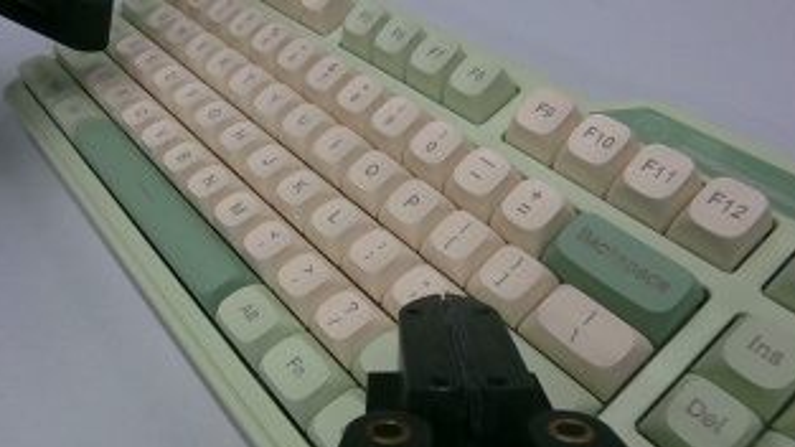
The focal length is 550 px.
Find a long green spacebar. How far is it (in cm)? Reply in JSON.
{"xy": [212, 270], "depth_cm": 16.5}
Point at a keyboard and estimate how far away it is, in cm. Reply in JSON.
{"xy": [323, 168], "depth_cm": 17.9}
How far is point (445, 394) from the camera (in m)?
0.074
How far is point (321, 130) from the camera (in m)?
0.187
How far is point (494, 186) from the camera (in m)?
0.154
